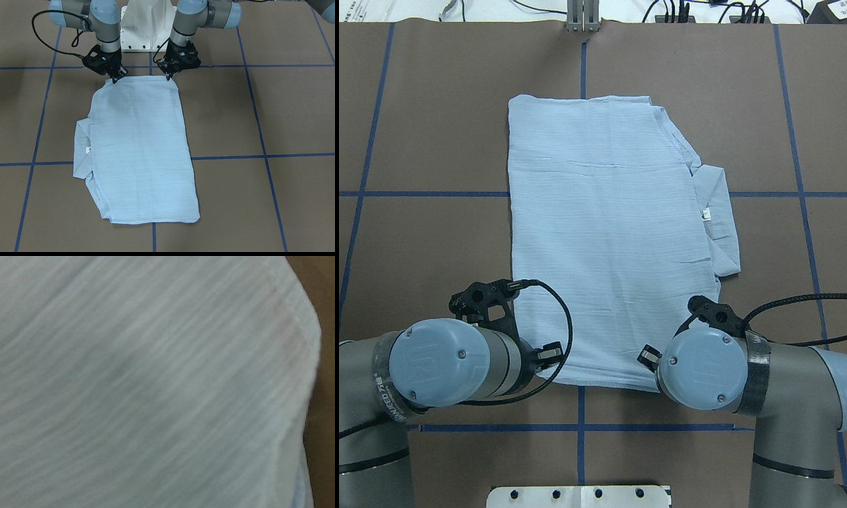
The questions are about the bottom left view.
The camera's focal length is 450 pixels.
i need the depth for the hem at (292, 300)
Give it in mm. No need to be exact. 155 mm or so.
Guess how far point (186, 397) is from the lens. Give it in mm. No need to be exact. It's about 151 mm away.
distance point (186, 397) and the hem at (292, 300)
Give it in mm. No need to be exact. Roughly 51 mm in a straight line.
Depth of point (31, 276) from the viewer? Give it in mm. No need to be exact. Roughly 161 mm from the viewpoint.
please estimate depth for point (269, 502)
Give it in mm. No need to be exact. It's 146 mm away.
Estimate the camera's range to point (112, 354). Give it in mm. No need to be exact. It's about 156 mm away.
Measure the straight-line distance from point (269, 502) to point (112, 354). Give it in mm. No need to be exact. I'd say 73 mm.
